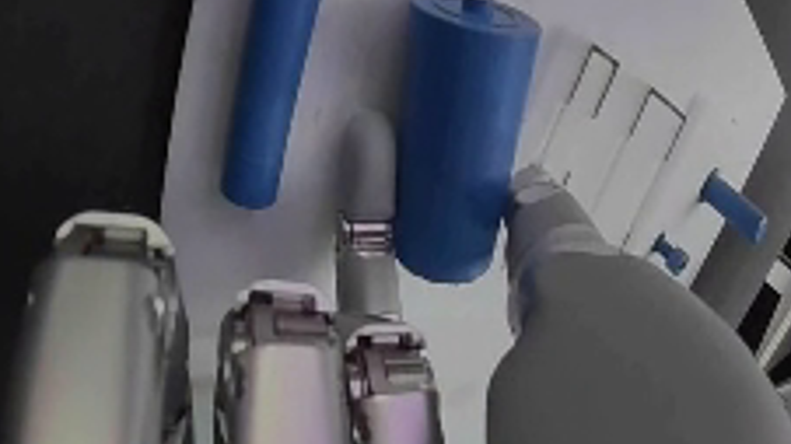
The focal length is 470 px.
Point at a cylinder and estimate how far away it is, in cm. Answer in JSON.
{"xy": [467, 54], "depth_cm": 10.1}
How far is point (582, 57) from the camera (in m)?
0.157
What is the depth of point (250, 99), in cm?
9.0
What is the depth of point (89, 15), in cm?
7.6
